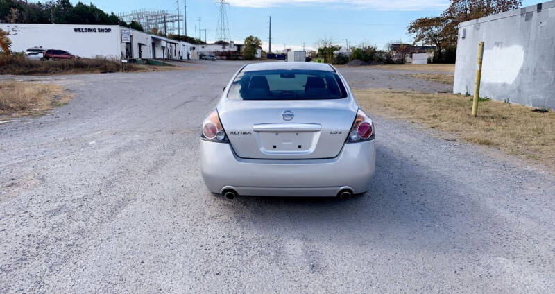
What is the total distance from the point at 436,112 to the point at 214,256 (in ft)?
33.0

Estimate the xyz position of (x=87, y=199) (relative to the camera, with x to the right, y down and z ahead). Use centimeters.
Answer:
(-212, 58, 478)

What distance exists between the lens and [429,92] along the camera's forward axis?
66.4 ft

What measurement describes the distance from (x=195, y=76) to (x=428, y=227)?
88.9 feet

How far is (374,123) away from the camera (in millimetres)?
10281

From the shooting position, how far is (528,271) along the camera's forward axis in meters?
3.24

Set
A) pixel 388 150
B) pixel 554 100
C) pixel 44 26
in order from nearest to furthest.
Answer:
pixel 388 150
pixel 554 100
pixel 44 26

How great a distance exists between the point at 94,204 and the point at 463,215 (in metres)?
3.87

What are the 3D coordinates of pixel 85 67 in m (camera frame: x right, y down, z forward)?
(-14.92, -6.18, 33.41)

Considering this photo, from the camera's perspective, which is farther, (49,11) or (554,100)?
(49,11)

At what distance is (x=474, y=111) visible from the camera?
11.1 m

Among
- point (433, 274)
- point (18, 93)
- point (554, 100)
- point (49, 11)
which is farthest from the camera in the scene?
point (49, 11)

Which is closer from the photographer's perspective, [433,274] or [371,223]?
[433,274]

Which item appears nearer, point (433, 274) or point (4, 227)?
point (433, 274)

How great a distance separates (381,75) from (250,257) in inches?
1252

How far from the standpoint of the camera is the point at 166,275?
10.4 feet

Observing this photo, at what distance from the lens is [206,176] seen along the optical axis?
165 inches

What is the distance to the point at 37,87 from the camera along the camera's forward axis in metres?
18.5

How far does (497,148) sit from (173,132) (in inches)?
244

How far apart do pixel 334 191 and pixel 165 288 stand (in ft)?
5.91

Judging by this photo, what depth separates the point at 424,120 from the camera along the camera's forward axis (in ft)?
36.1

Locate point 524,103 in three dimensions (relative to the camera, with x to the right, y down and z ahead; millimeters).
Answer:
(7556, -1325, 13125)

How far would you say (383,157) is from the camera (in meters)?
6.89
